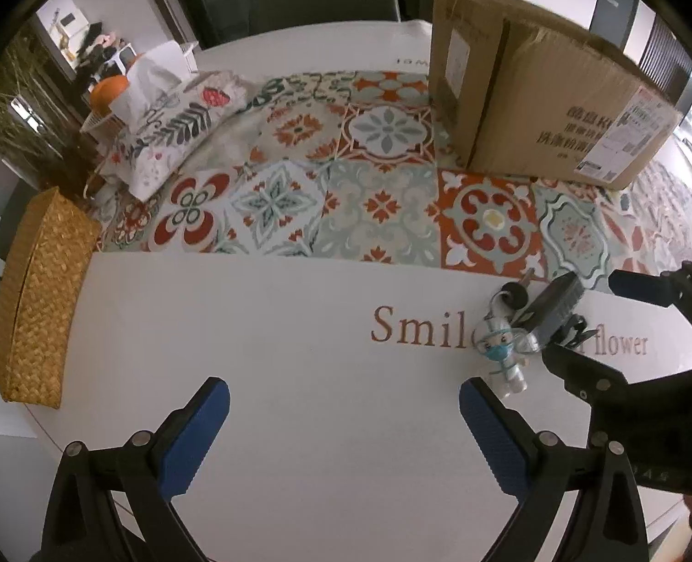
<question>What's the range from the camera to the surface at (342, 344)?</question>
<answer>From where the picture was taken, the surface at (342, 344) is about 7.3 inches away.</answer>
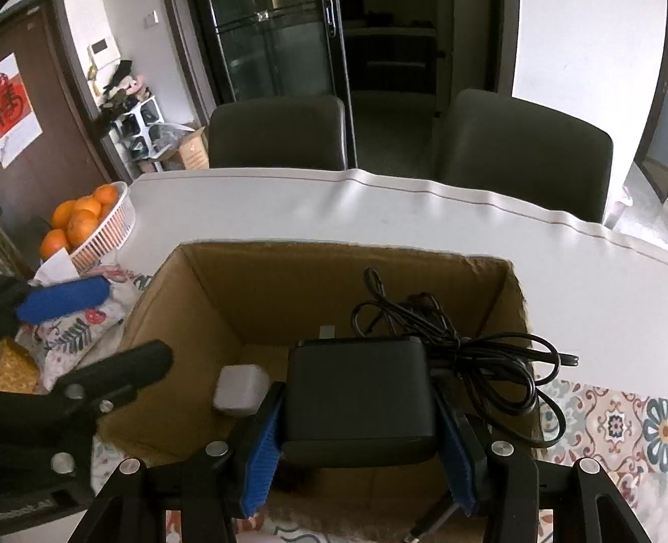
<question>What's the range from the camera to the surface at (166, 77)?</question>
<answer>From where the picture was taken, the surface at (166, 77) is about 54.3 inches away.</answer>
